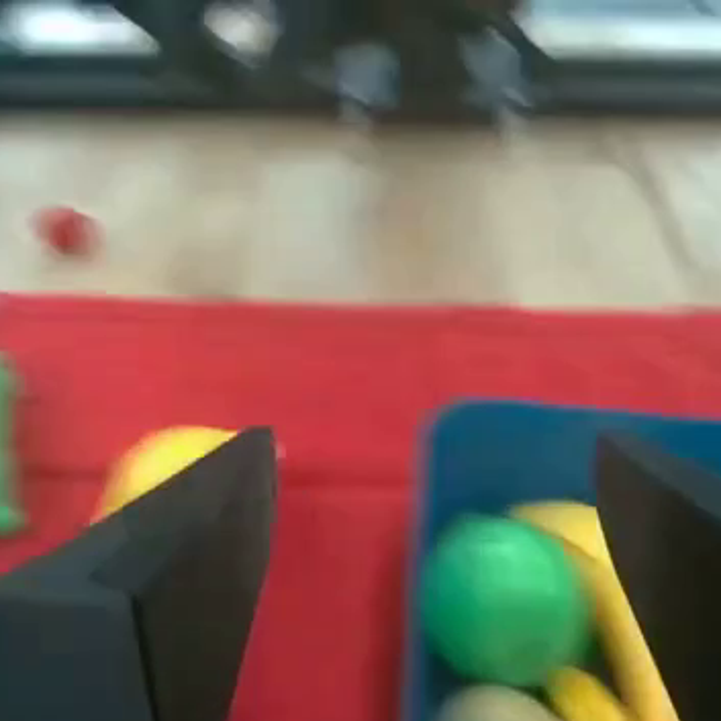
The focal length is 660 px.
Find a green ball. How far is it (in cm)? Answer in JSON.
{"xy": [505, 603], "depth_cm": 18.8}
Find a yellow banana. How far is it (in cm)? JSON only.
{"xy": [564, 519], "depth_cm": 21.9}
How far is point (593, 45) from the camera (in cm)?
52.2
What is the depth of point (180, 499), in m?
0.08
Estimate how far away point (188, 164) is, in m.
0.42
